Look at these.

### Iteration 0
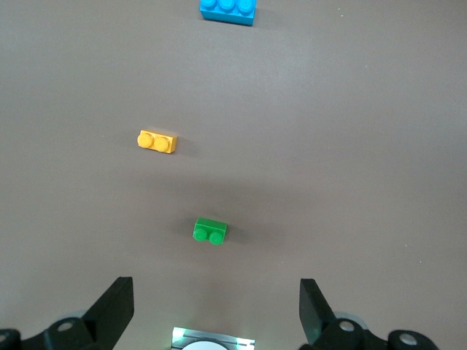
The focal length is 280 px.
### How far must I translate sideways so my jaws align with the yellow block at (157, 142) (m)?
left 0.137 m


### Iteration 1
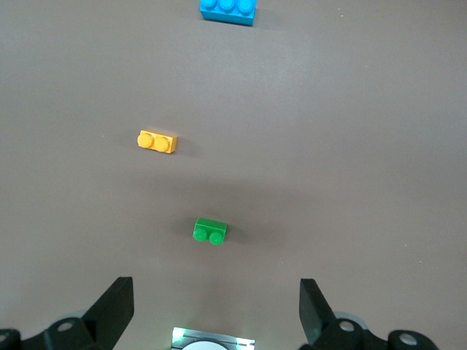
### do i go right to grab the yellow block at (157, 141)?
nope


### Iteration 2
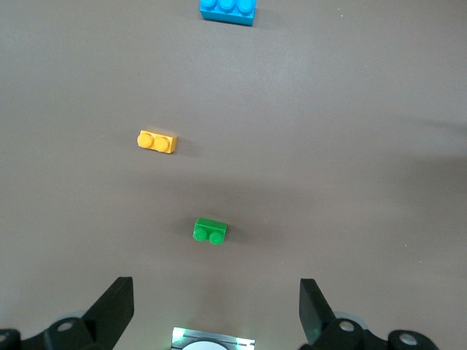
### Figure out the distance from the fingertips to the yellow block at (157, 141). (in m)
approximately 0.408 m

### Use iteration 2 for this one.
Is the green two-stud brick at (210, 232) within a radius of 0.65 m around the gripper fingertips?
yep


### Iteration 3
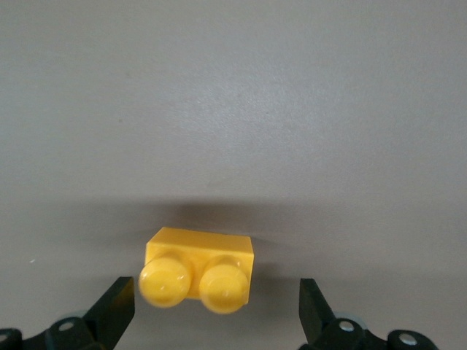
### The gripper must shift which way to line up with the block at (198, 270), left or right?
left

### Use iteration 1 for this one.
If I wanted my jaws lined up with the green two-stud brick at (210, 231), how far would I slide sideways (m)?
left 0.041 m

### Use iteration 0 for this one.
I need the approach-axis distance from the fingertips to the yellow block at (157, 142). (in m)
approximately 0.372 m

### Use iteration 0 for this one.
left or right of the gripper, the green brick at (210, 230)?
left

